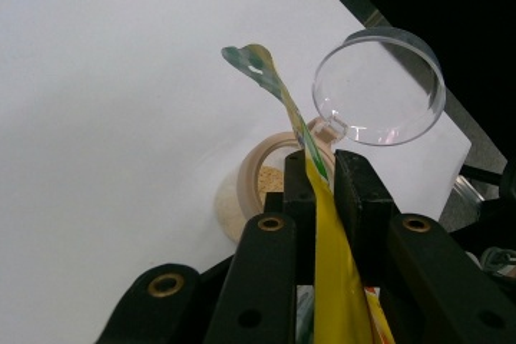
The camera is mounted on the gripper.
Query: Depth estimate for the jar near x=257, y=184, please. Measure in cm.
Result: about 20.3 cm
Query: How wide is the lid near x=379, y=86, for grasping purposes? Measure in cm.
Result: about 7.8 cm
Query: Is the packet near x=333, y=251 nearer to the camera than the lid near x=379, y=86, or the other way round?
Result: the packet
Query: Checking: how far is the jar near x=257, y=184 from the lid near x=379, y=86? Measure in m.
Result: about 0.100 m
